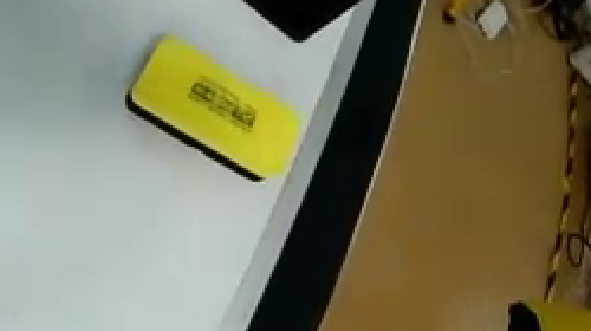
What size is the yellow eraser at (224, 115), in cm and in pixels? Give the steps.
Real size ≈ 10.9 cm
Opposite edges: (145, 69), (292, 155)
Size in pixels = √((292 − 145)² + (155 − 69)²) = 170 px
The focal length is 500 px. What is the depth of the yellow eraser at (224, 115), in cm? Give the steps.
Depth = focal length × real size ÷ size in pixels = 500 × 10.9 ÷ 170 = 32.1 cm
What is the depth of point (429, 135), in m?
1.512
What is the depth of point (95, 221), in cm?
28.6
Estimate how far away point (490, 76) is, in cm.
174.9
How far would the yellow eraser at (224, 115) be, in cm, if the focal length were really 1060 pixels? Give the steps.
Depth = focal length × real size ÷ size in pixels = 1060 × 10.9 ÷ 170 = 68.0 cm
